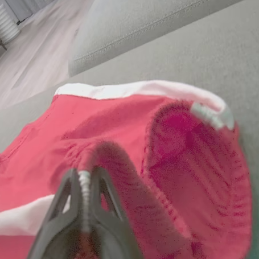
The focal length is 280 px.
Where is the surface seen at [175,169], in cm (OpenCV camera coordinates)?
(2.8, 2.6, 18.1)

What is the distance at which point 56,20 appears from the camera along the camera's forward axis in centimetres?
281.9

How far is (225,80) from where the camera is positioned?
25.0 cm

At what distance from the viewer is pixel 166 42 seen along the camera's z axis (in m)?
0.375

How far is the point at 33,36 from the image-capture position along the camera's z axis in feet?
9.253

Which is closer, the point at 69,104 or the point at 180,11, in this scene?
the point at 69,104

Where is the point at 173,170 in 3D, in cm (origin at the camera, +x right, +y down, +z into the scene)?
(2.7, 2.6, 18.0)

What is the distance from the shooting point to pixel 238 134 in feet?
0.663

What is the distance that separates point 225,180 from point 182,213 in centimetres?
3.1

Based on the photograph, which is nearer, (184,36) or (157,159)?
(157,159)

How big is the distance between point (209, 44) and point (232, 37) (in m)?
0.022

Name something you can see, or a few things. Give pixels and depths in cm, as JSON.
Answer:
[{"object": "open waistband", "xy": [202, 172], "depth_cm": 17.6}]

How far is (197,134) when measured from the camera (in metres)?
0.187

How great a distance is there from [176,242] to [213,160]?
63 millimetres

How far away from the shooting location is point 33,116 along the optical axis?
410mm

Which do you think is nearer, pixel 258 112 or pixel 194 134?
pixel 194 134

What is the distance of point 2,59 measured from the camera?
281.5 cm

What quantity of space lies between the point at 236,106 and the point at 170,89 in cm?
4.9
